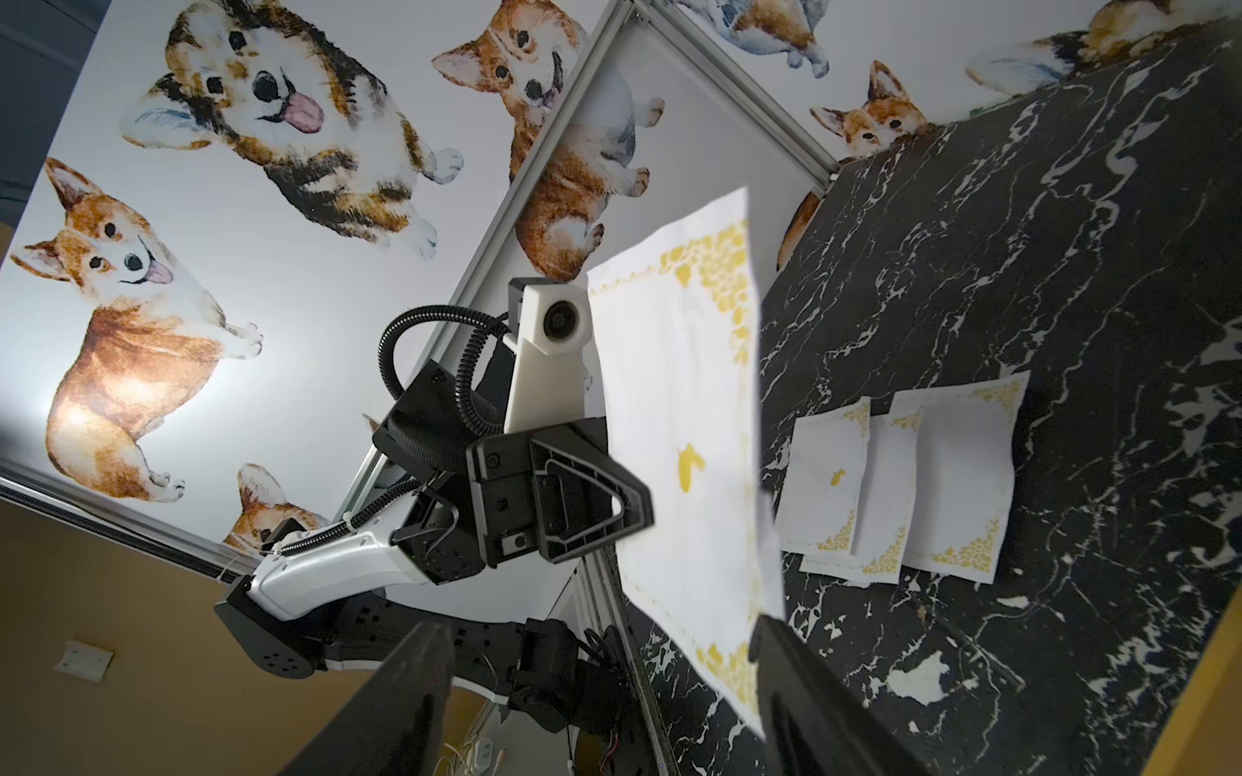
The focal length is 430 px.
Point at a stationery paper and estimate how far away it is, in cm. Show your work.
Location: (964, 499)
Opposite edges: (935, 571), (960, 385)
Span in the image = sqrt((960 - 935)^2 + (571 - 385)^2) = 188 px
True span ≈ 14.1 cm
Depth = focal length * true span / span in the image = 430 * 14.1 / 188 = 32.2 cm
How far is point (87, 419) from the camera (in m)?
0.641
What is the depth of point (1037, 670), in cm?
23.8
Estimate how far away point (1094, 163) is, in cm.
34.4
